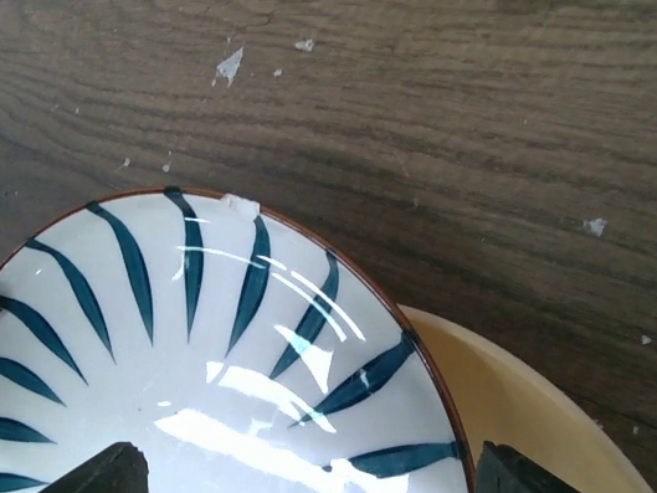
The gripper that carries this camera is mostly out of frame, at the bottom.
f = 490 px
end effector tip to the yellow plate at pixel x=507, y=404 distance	60 mm.
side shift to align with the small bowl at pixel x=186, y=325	Left: 41 mm.
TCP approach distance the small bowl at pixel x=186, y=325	67 mm.
